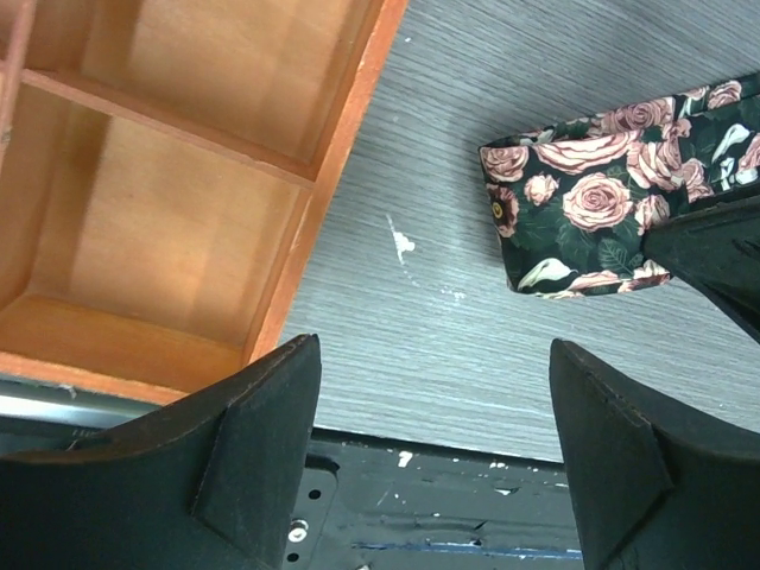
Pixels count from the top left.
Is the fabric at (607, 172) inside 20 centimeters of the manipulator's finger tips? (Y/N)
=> Y
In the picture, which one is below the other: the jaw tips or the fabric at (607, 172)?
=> the jaw tips
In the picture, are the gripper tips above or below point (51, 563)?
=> above
